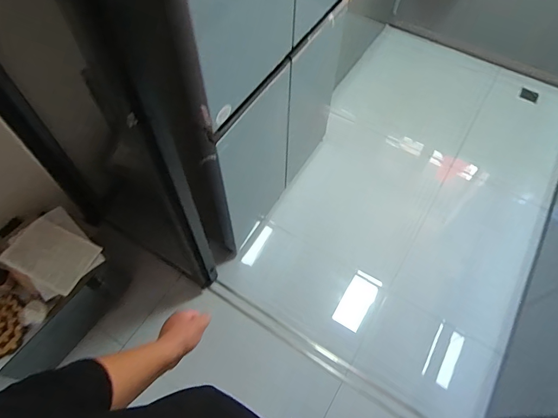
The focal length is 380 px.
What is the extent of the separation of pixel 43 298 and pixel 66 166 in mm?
546

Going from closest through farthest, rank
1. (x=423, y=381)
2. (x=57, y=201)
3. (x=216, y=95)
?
(x=216, y=95) → (x=57, y=201) → (x=423, y=381)

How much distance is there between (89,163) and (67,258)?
433 millimetres

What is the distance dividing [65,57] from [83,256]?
2.237 feet

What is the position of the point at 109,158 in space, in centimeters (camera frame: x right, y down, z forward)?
(-69.0, -20.7, 152.4)

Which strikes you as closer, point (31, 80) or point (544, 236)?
point (31, 80)

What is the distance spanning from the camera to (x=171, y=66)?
0.763 meters

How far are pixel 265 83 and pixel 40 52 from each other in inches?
28.74

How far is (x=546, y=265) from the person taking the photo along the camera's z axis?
165.9 cm

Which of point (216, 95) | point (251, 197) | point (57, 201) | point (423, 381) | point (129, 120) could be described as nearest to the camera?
point (129, 120)

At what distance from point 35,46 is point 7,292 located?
0.856m

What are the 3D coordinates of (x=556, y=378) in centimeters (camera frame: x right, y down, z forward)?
(94.3, 57.7, 130.2)

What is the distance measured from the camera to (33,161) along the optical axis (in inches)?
51.15

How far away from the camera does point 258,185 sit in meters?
1.771

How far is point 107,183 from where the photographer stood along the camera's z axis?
5.334 ft

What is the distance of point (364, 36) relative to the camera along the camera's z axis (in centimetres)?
267.3

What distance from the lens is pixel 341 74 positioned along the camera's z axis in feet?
8.596

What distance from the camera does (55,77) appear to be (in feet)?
4.167

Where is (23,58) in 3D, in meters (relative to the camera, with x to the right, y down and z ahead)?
(-0.795, -0.468, 1.157)

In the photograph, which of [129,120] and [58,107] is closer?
[129,120]

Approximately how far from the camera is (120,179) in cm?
164.5

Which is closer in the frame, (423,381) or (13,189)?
(13,189)

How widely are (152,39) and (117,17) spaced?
7.9 cm
